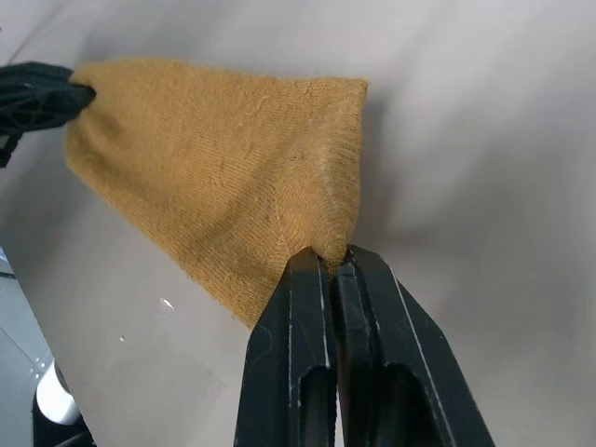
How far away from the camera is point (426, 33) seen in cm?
16.1

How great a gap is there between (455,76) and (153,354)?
0.614 feet

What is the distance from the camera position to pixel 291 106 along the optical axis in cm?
13.5

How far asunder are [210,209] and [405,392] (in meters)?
0.097

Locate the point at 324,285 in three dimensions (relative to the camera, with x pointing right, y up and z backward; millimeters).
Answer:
(6, -12, -72)

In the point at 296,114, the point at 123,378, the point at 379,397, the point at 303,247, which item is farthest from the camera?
the point at 123,378

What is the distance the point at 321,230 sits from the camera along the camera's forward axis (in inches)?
3.39

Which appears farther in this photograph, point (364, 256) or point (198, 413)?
point (198, 413)

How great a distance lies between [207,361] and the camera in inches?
6.44

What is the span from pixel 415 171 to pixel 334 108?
0.151 feet

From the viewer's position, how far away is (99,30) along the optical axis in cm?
30.8

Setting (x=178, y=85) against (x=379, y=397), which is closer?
(x=379, y=397)

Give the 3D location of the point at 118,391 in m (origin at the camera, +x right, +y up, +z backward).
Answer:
(-0.088, -0.086, -0.185)

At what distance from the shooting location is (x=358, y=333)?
0.064 m

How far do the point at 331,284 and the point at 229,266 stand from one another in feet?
0.159

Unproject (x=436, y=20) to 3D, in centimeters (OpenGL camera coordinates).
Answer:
(6.4, 9.0, -16.0)

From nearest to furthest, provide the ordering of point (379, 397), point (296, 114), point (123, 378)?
point (379, 397) < point (296, 114) < point (123, 378)

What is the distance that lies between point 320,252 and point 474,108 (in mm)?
102

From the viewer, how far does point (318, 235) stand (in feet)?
0.282

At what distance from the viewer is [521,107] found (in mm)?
136

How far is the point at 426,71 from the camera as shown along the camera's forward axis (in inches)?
6.11

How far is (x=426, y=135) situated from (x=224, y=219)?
0.086 m

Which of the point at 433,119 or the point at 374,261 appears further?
the point at 433,119
